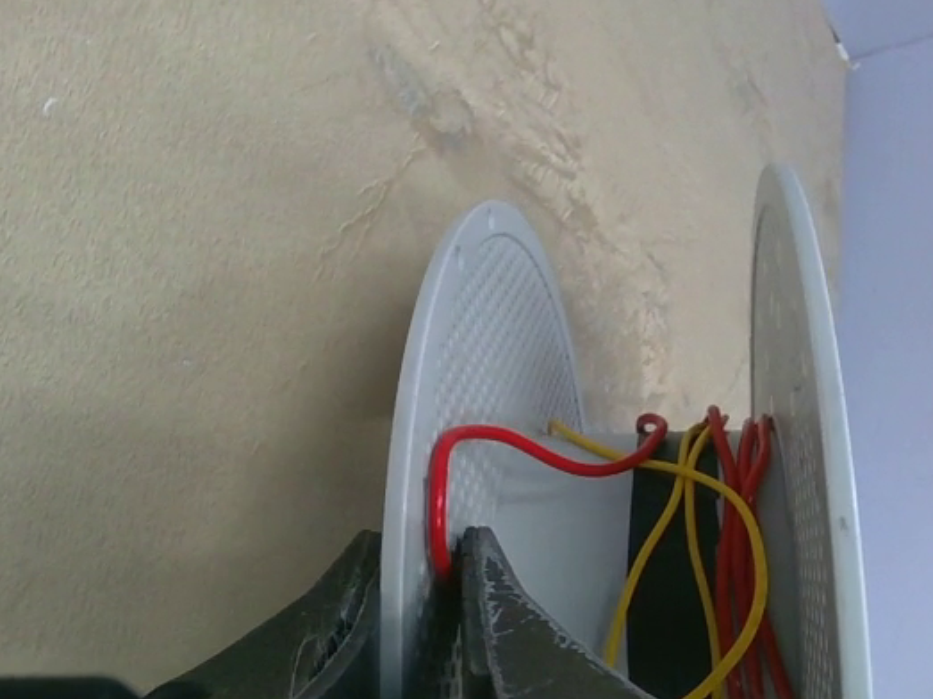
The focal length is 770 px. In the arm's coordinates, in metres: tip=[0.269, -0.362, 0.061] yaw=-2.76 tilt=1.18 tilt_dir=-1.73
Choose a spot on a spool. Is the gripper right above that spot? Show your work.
Spool: at (491, 370)
Going straight down, the gripper lands at: (257, 533)
Error right in the image ≈ 0.030 m
Error up in the image ≈ 0.038 m
Image right, in the arm's axes = (cos(yaw), sin(yaw)) = (cos(-2.76), sin(-2.76)) = (-0.928, -0.372)
Image up, in the arm's axes = (-sin(yaw), cos(yaw)) = (0.372, -0.928)
Move = error right × image right + error up × image up = 0.030 × (-0.928, -0.372) + 0.038 × (0.372, -0.928) = (-0.014, -0.046) m
Target = tip + move = (0.269, -0.362) + (-0.014, -0.046) = (0.255, -0.408) m
Distance to move = √((-0.014)² + (-0.046)²) = 0.048 m
Lined up (within 0.02 m)? 0.048 ≥ 0.02, so no
